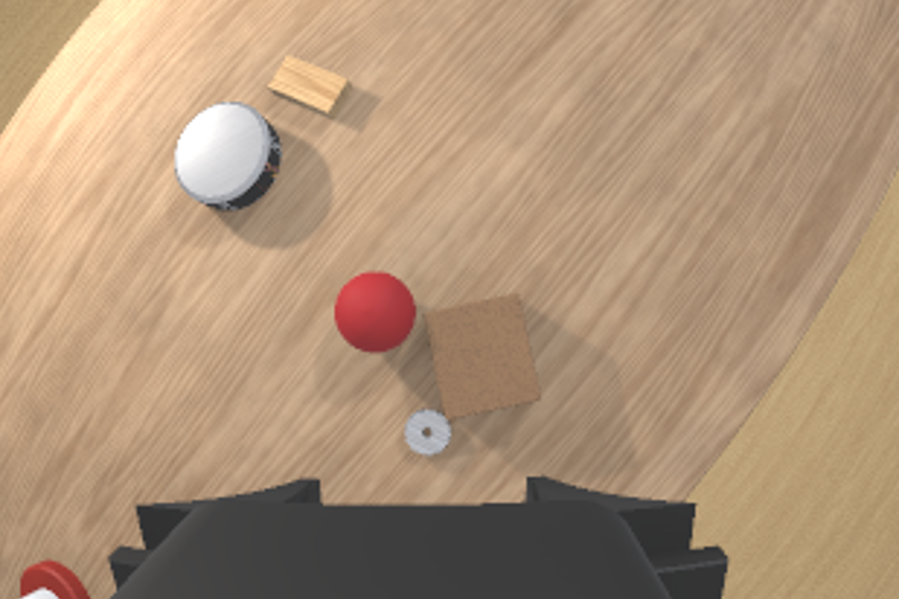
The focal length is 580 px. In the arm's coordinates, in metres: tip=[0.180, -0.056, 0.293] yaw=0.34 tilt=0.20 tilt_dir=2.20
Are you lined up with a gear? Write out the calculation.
Gear: at (420, 437)
Spot straight below the gripper: (466, 404)
Gap right in the image ≈ -0.036 m
Gap up in the image ≈ -0.026 m
Image right, in the arm's axes = (cos(yaw), sin(yaw)) = (cos(0.34), sin(0.34)) = (0.943, 0.333)
Image up, in the arm's axes = (-sin(yaw), cos(yaw)) = (-0.333, 0.943)
Move = gap right · image right + gap up · image up = -0.036 · (0.943, 0.333) + (-0.026) · (-0.333, 0.943) = (-0.025, -0.037) m
Goal = tip + move = (0.180, -0.056) + (-0.025, -0.037) = (0.155, -0.093) m
Distance to move = √((-0.025)² + (-0.037)²) = 0.045 m
Lined up (within 0.02 m)? 0.045 ≥ 0.02, so no
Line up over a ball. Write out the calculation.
Ball: at (373, 312)
Spot straight below the gripper: (466, 404)
Gap right in the image ≈ -0.058 m
Gap up in the image ≈ 0.062 m
Image right, in the arm's axes = (cos(yaw), sin(yaw)) = (cos(0.34), sin(0.34)) = (0.943, 0.333)
Image up, in the arm's axes = (-sin(yaw), cos(yaw)) = (-0.333, 0.943)
Move = gap right · image right + gap up · image up = -0.058 · (0.943, 0.333) + 0.062 · (-0.333, 0.943) = (-0.075, 0.039) m
Goal = tip + move = (0.180, -0.056) + (-0.075, 0.039) = (0.105, -0.017) m
Distance to move = √((-0.075)² + 0.039²) = 0.085 m
Lined up to begin with (within 0.02 m)? 0.085 ≥ 0.02, so no
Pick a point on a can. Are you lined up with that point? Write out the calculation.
Can: at (228, 155)
Spot straight below the gripper: (466, 404)
Gap right in the image ≈ -0.177 m
Gap up in the image ≈ 0.187 m
Image right, in the arm's axes = (cos(yaw), sin(yaw)) = (cos(0.34), sin(0.34)) = (0.943, 0.333)
Image up, in the arm's axes = (-sin(yaw), cos(yaw)) = (-0.333, 0.943)
Move = gap right · image right + gap up · image up = -0.177 · (0.943, 0.333) + 0.187 · (-0.333, 0.943) = (-0.229, 0.117) m
Goal = tip + move = (0.180, -0.056) + (-0.229, 0.117) = (-0.049, 0.061) m
Distance to move = √((-0.229)² + 0.117²) = 0.257 m
Lined up (within 0.02 m)? 0.257 ≥ 0.02, so no
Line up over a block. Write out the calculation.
Block: at (309, 88)
Spot straight below the gripper: (466, 404)
Gap right in the image ≈ -0.120 m
Gap up in the image ≈ 0.244 m
Image right, in the arm's axes = (cos(yaw), sin(yaw)) = (cos(0.34), sin(0.34)) = (0.943, 0.333)
Image up, in the arm's axes = (-sin(yaw), cos(yaw)) = (-0.333, 0.943)
Move = gap right · image right + gap up · image up = -0.120 · (0.943, 0.333) + 0.244 · (-0.333, 0.943) = (-0.194, 0.190) m
Goal = tip + move = (0.180, -0.056) + (-0.194, 0.190) = (-0.014, 0.134) m
Distance to move = √((-0.194)² + 0.190²) = 0.272 m
Lined up to begin with (within 0.02 m)? 0.272 ≥ 0.02, so no
